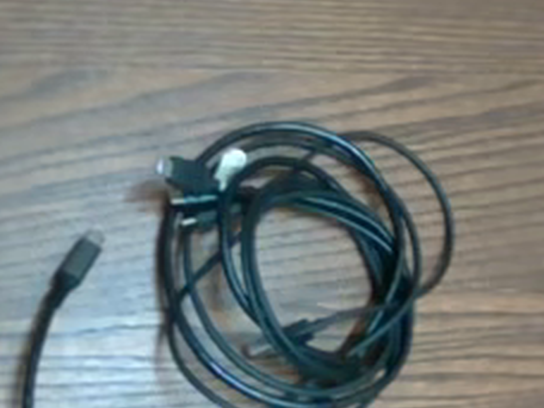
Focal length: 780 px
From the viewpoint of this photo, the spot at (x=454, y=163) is 16.9 inches away.
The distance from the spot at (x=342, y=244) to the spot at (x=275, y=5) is 5.1 inches.
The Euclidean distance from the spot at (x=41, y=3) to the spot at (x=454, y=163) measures 9.0 inches.
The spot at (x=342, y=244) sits 15.4 inches from the camera.
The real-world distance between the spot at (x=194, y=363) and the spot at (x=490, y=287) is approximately 6.5 inches.
